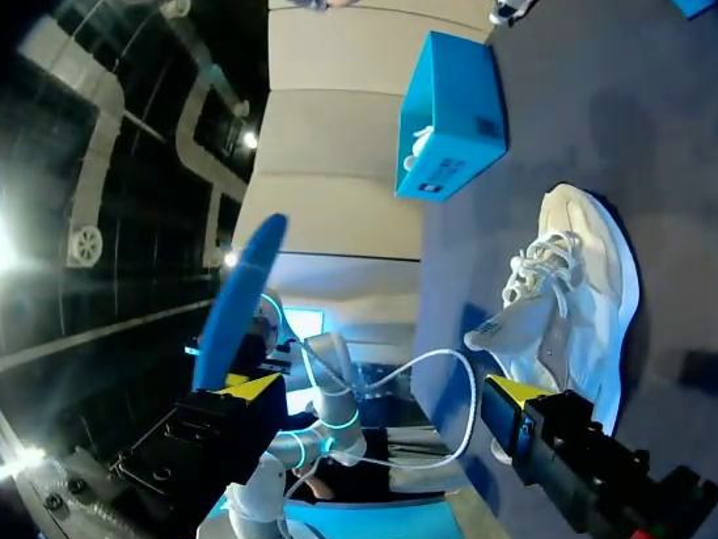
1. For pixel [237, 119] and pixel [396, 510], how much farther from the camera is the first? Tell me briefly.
About 302 centimeters further away.
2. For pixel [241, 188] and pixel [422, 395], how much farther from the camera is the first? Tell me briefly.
About 474 centimeters further away.
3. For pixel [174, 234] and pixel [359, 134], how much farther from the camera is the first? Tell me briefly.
About 201 centimeters further away.
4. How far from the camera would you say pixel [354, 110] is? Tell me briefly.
204 centimeters, roughly.
